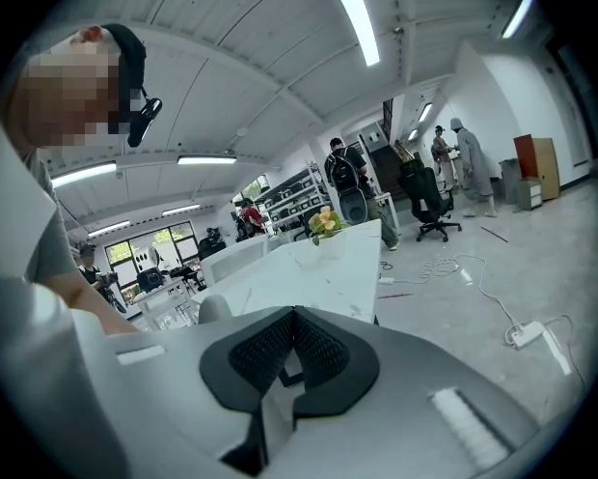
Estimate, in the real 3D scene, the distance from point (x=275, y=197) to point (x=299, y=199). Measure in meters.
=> It's about 0.67 m.
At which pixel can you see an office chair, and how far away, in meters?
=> (x=424, y=202), 1.51 m
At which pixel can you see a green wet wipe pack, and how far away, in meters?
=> This photo doesn't show any green wet wipe pack.
